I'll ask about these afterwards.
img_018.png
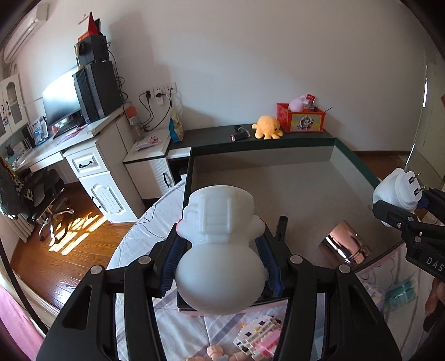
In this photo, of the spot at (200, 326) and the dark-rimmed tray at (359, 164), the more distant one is the dark-rimmed tray at (359, 164).
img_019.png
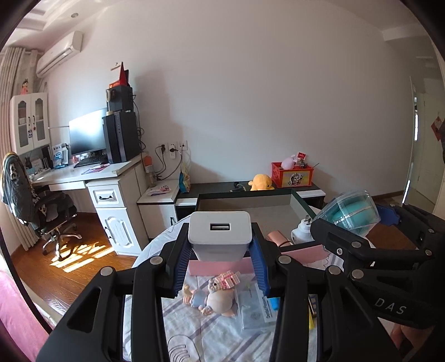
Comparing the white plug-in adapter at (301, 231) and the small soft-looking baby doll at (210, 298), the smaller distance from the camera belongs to the small soft-looking baby doll.
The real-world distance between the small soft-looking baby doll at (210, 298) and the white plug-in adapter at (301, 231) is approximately 8.8 in.
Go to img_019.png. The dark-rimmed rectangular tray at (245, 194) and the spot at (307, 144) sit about 49.8 in from each other.
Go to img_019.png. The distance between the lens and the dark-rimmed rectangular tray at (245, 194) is 18.9 in.
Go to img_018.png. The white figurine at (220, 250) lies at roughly 2.8 in from the camera.
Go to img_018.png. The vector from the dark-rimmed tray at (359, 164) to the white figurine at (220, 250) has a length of 11.0 in.
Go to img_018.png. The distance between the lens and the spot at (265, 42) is 33.6 in.
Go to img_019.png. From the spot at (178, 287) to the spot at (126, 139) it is 50.4 in.
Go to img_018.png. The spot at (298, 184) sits 10.3 in from the camera.
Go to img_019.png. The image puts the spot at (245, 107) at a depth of 51.5 in.
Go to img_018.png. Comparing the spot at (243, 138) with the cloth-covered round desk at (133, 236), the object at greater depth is the spot at (243, 138).
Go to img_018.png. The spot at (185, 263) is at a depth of 2.8 in.
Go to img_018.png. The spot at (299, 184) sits 10.3 in from the camera.
